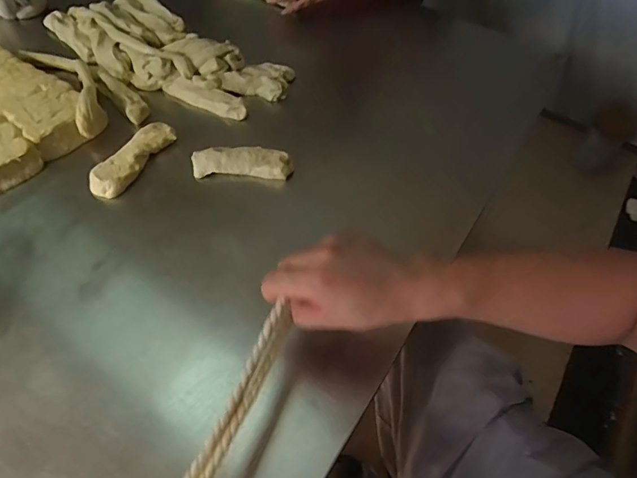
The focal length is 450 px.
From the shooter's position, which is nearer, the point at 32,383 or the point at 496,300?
the point at 496,300

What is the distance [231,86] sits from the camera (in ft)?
2.428

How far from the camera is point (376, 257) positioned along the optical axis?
0.403 m

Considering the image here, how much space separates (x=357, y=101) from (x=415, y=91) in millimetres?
173

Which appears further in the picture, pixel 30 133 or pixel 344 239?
pixel 30 133

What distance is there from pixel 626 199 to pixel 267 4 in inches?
38.70

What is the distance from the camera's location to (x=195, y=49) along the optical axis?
0.741 meters

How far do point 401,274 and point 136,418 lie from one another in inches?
11.84

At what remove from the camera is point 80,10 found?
32.69 inches

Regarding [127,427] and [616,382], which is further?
[616,382]

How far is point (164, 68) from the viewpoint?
2.374 feet

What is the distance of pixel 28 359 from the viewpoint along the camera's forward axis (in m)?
0.481

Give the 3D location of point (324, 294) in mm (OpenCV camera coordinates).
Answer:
(5, 49, 393)

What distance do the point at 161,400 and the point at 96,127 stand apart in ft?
1.394

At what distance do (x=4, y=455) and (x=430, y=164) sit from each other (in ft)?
3.539

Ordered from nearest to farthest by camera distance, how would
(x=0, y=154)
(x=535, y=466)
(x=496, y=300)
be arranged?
(x=496, y=300) < (x=535, y=466) < (x=0, y=154)

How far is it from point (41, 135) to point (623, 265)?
4.305 feet

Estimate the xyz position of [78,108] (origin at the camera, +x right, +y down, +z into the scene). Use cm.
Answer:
(-34.3, -18.7, 64.6)

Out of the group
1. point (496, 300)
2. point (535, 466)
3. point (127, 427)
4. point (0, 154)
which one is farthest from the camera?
point (0, 154)

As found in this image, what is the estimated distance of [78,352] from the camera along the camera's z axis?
1.605 feet

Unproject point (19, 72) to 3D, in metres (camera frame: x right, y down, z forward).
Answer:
(-0.463, -0.258, 0.700)

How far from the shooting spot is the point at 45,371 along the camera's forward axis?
1.556 ft

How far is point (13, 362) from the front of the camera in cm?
48.0
